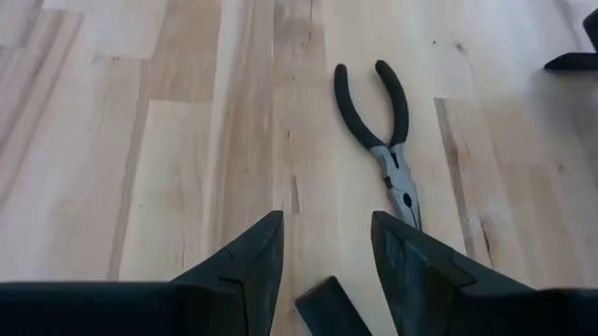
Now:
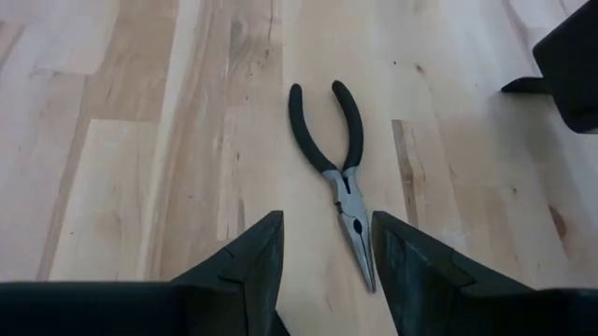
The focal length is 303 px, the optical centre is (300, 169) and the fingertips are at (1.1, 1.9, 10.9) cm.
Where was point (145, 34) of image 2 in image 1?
[193, 18]
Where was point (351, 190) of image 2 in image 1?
[399, 165]
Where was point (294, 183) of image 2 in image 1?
[343, 159]
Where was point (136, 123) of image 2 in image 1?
[192, 104]
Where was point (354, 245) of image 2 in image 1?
[405, 218]
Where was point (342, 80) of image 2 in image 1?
[385, 60]
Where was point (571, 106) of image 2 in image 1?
out of view
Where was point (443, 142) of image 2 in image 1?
[486, 119]
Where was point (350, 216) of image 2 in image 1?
[400, 190]
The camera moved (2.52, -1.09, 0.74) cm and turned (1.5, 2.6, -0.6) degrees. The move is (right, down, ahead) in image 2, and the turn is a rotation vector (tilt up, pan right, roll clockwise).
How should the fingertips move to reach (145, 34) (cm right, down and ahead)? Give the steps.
Same point in image 1: (193, 18)
Lens distortion: small
Corrected for the turn = (193, 18) rotated by (-1.5, -2.6, 0.6) degrees = (180, 24)
Parallax in x = 180 - 145 = 35 px
Pixels from centre = 180 - 300 = -120 px
Depth = (focal length * move right - pixels from centre * move ahead) / parallax = (303 * 2.52 - (-120) * 0.74) / 35 = (763.56 - (-88.8)) / 35 = 852.36 / 35 = 24.4 cm
Right of the camera: about -12.6 cm
Down from the camera: about -11.1 cm
Offset = (right, down, depth) - fingertips = (-12.6, -11.1, 24.4) - (1.1, 1.9, 10.9) = (-13.7, -13.0, 13.5) cm
Between the fingers? no
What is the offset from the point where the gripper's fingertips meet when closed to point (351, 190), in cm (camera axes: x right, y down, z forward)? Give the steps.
Same point in image 1: (399, 165)
Lens distortion: small
Corrected for the turn = (399, 165) rotated by (-1.5, -2.6, 0.6) degrees = (384, 174)
Parallax in x = 384 - 351 = 33 px
Pixels from centre = 384 - 300 = 84 px
Depth = (focal length * move right - pixels from centre * move ahead) / parallax = (303 * 2.52 - 84 * 0.74) / 33 = (763.56 - 62.16) / 33 = 701.4 / 33 = 21.3 cm
Right of the camera = (x - centre x) * depth / focal length = (351 - 300) * 21.3 / 303 = 3.6 cm
Down from the camera = (y - centre y) * depth / focal length = (190 - 169) * 21.3 / 303 = 1.5 cm
Offset = (right, down, depth) - fingertips = (3.6, 1.5, 21.3) - (1.1, 1.9, 10.9) = (2.5, -0.4, 10.4) cm
Between the fingers? no
